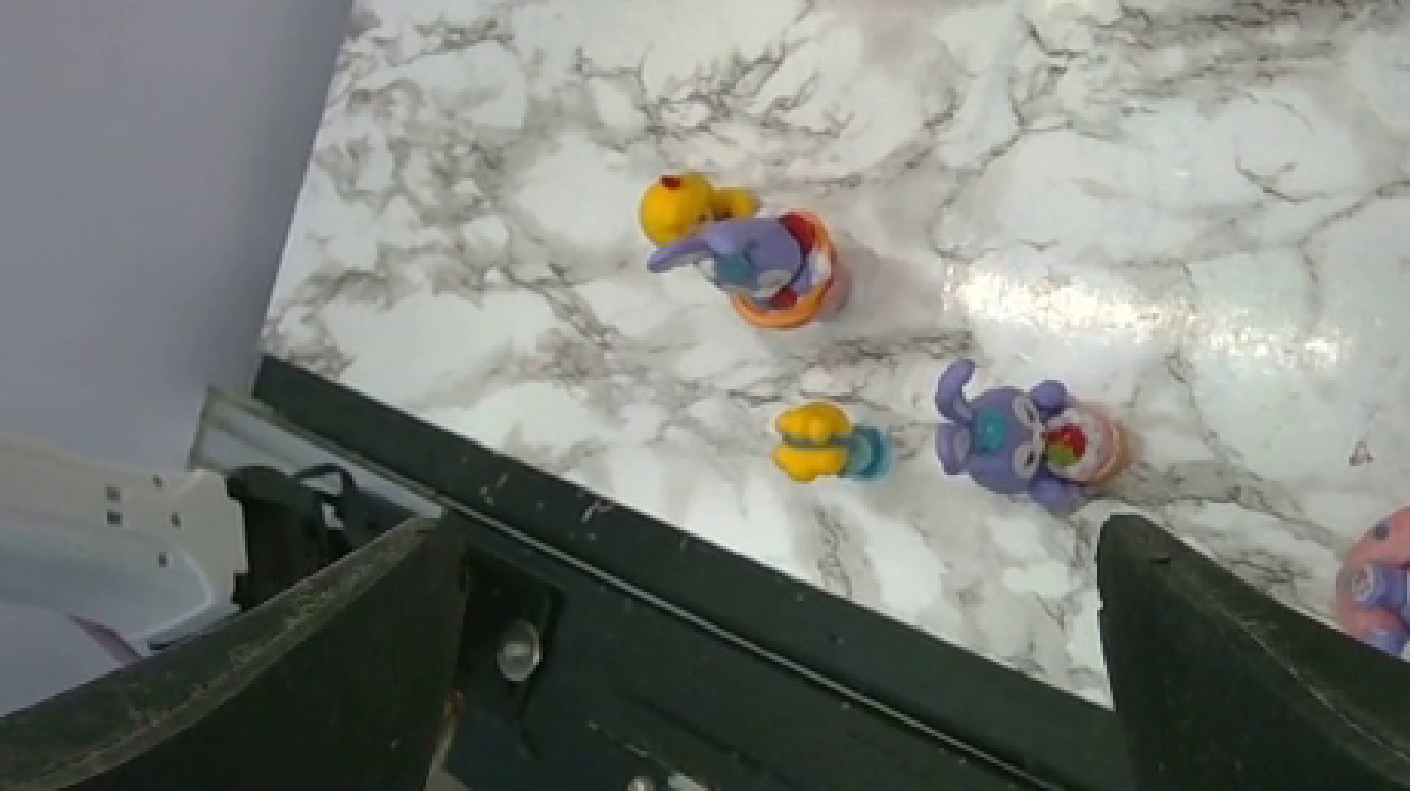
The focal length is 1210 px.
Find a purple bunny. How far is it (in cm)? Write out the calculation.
Pixel: (994, 436)
Opposite edges: (998, 492), (1023, 391)
Span in the image = sqrt((1023 - 998)^2 + (492 - 391)^2) = 104 px
True span: about 3.6 cm
Distance from the camera = focal length * true span / span in the image = 1210 * 3.6 / 104 = 41.9 cm
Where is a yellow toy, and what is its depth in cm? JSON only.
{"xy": [682, 200], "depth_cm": 51.7}
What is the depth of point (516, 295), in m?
0.65
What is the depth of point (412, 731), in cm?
13.2
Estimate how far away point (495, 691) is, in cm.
60.6
